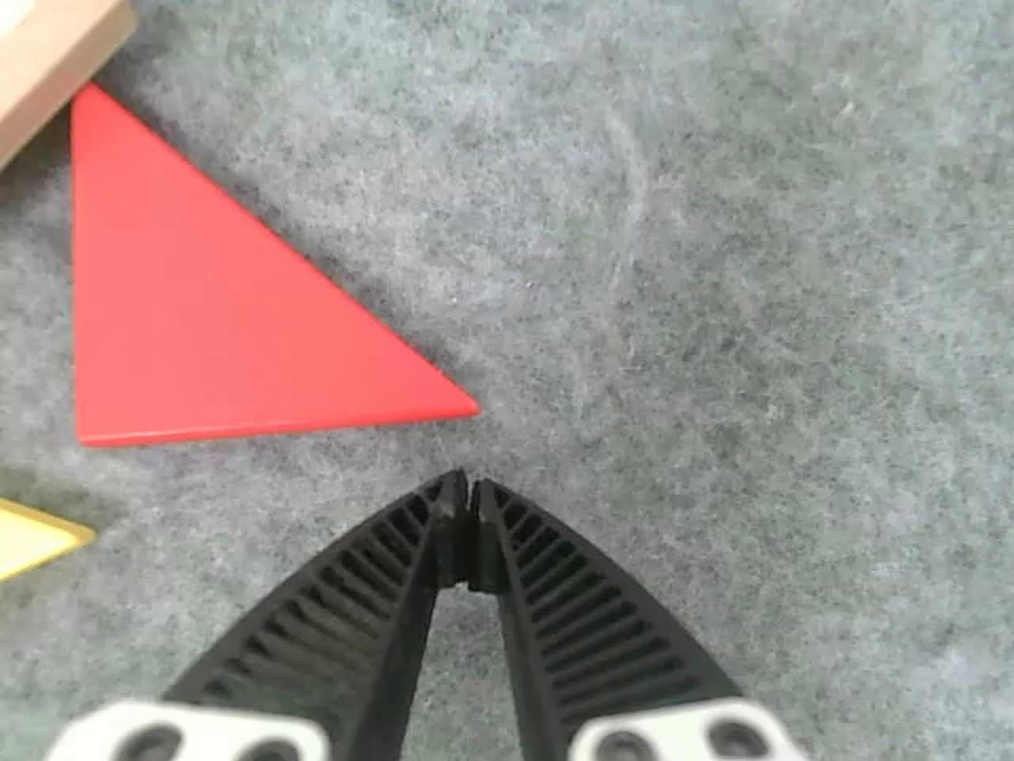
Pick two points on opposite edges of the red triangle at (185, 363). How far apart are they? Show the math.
Real span ≈ 4.4 cm
Opposite edges: (117, 445), (285, 243)
Apparent span = √((285 - 117)² + (445 - 243)²) = 263 px
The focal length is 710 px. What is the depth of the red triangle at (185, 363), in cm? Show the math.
Depth = focal length × real span / apparent span = 710 × 4.4 / 263 = 11.9 cm
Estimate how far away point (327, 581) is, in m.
0.10
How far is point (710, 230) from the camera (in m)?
0.15
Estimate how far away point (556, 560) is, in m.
0.11
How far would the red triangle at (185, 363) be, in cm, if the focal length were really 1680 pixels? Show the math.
Depth = focal length × real span / apparent span = 1680 × 4.4 / 263 = 28.1 cm
